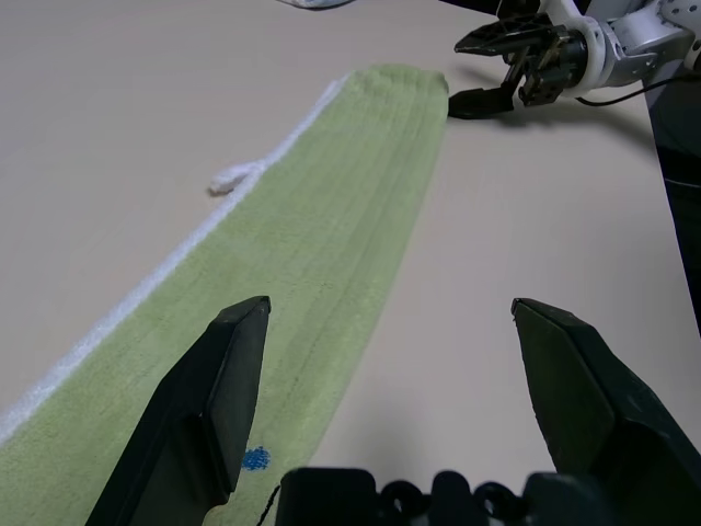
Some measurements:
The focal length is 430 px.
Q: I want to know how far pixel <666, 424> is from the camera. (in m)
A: Depth: 0.070 m.
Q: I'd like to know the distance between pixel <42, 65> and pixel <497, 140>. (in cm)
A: Straight line: 41.7 cm.
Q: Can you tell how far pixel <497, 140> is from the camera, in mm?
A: Maybe 395 mm.
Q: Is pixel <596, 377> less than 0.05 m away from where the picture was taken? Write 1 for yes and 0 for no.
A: 0
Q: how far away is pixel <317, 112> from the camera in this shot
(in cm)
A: About 36.7 cm.
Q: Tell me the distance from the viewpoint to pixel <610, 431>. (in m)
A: Roughly 0.073 m.
